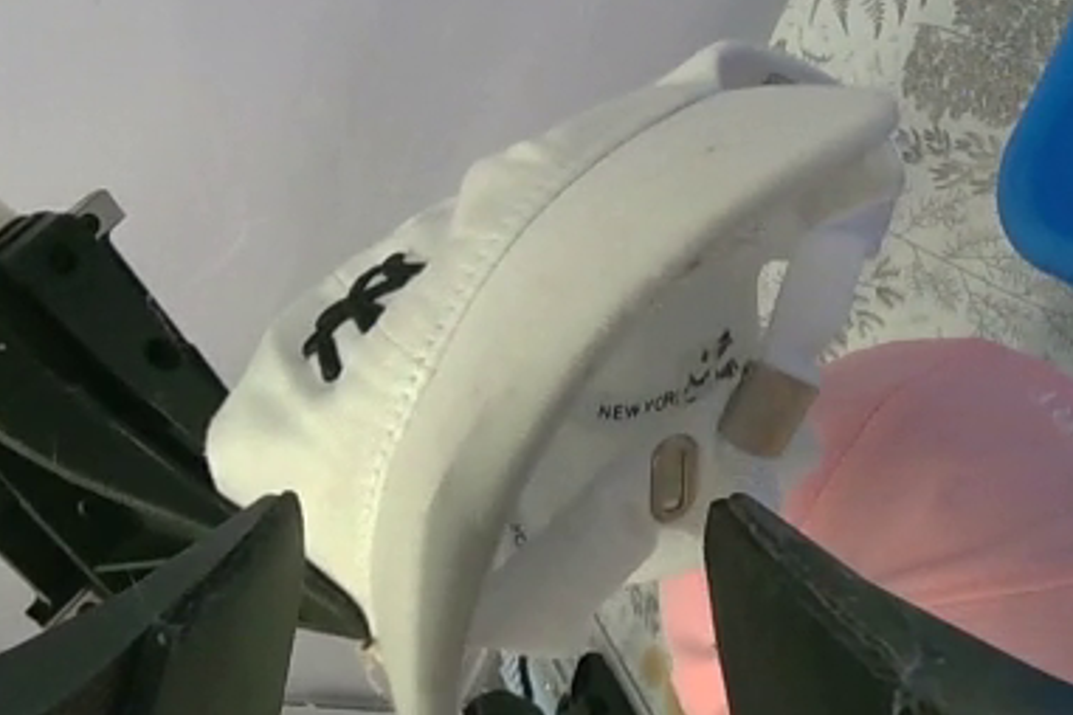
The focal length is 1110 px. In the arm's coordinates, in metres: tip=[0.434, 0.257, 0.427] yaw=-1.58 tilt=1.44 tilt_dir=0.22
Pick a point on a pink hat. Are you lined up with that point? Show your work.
Pink hat: at (975, 482)
Going straight down, the gripper lands: right of the picture
Gap right in the picture ≈ -0.088 m
Gap up in the picture ≈ 0.056 m
Picture right, in the arm's axes = (cos(yaw), sin(yaw)) = (cos(-1.58), sin(-1.58)) = (-0.009, -1.000)
Picture up, in the arm's axes = (-sin(yaw), cos(yaw)) = (1.000, -0.009)
Move = gap right × picture right + gap up × picture up = -0.088 × (-0.009, -1.000) + 0.056 × (1.000, -0.009) = (0.057, 0.087) m
Target = tip + move = (0.434, 0.257) + (0.057, 0.087) = (0.491, 0.344) m
Distance to move = √(0.057² + 0.087²) = 0.104 m
Lined up (within 0.02 m)? 0.104 ≥ 0.02, so no
